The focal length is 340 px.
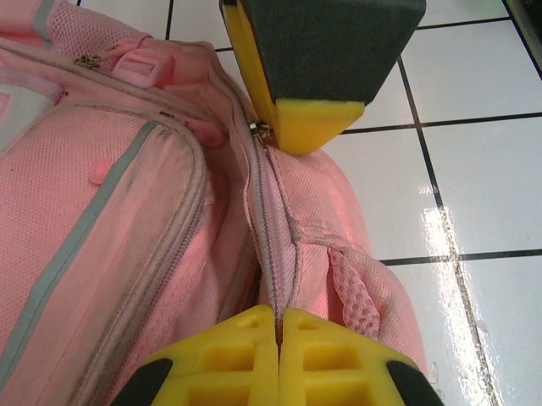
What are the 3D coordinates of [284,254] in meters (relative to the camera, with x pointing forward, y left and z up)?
(0.103, -0.005, -0.015)

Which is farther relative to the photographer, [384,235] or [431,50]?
[431,50]

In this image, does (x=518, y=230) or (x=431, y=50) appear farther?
(x=431, y=50)

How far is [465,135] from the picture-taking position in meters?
0.24

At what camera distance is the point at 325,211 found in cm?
12.5

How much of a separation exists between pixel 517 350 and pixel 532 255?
0.06 meters

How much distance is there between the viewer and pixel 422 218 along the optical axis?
216 mm

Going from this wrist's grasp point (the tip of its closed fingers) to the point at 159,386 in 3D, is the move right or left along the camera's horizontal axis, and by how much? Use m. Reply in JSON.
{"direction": "left", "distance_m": 0.020}

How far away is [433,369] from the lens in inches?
7.14

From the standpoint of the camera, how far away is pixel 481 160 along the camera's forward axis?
9.02 inches

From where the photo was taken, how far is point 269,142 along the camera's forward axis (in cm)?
13.7

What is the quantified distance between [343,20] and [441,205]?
0.544 feet

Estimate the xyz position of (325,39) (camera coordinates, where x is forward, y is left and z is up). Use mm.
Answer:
(96, -16, 48)

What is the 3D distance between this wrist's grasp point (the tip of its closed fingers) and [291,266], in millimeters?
18

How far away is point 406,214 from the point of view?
0.22 metres

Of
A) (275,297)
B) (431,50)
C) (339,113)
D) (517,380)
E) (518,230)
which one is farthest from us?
(431,50)

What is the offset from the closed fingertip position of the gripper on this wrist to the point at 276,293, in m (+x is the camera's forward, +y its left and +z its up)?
(0.000, -0.001, 0.009)

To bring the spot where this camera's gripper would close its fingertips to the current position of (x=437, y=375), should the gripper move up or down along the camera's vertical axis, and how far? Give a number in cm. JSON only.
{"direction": "down", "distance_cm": 5.8}

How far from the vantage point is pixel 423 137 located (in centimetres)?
24.1

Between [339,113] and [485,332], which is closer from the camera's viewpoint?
[339,113]

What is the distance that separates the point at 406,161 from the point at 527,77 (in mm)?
123

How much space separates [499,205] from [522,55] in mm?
138

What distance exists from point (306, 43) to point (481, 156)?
0.629ft

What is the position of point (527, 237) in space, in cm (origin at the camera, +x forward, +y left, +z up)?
(20.5, -16.0, -2.0)

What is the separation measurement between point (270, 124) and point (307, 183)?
0.090 ft

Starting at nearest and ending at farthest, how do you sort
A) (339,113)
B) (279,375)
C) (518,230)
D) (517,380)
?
(279,375) < (339,113) < (517,380) < (518,230)

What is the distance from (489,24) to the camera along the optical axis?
278 mm
